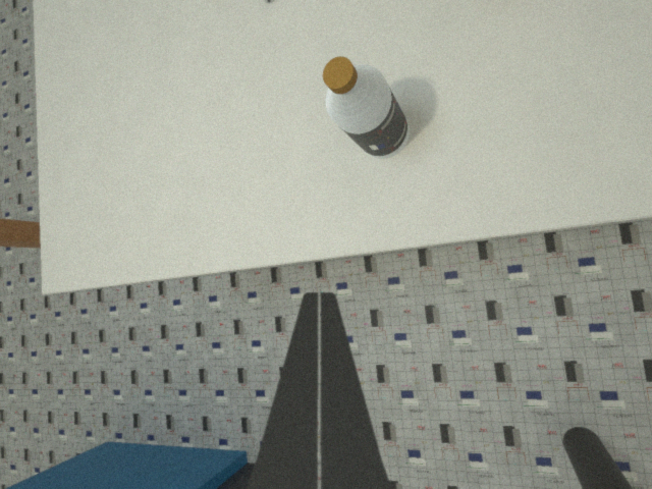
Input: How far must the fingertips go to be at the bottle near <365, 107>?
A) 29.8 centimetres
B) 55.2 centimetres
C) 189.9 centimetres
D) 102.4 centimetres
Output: A) 29.8 centimetres
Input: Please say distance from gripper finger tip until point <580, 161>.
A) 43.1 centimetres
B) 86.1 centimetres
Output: A) 43.1 centimetres
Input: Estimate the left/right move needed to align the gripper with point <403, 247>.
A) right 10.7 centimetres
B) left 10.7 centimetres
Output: A) right 10.7 centimetres
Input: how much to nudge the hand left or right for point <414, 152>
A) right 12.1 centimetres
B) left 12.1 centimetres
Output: A) right 12.1 centimetres
